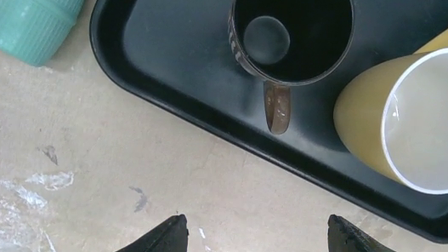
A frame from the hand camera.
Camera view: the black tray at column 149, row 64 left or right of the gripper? left
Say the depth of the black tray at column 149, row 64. 26.2 cm
